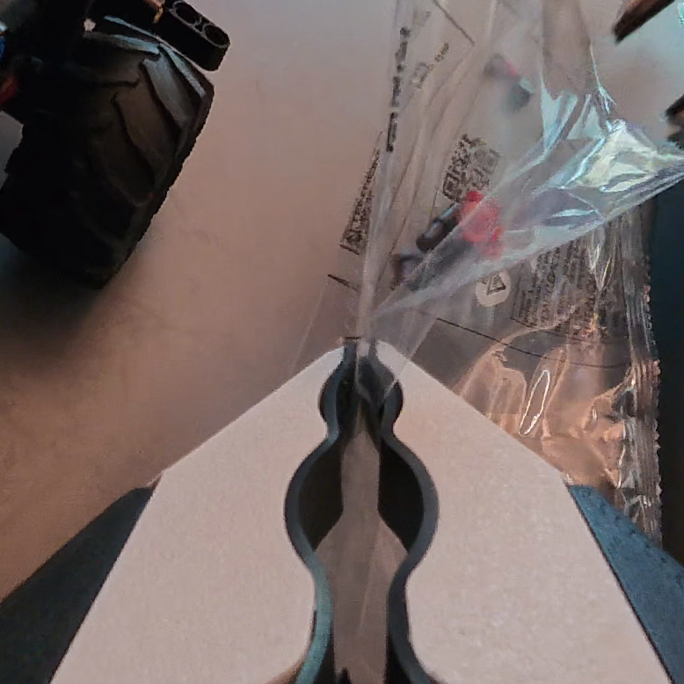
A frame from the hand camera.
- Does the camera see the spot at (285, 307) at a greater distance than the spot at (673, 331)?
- no
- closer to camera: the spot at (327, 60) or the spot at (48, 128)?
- the spot at (48, 128)
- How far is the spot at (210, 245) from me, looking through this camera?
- 20.9cm
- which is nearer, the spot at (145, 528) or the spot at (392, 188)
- the spot at (145, 528)
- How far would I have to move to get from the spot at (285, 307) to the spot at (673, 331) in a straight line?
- 16.8cm
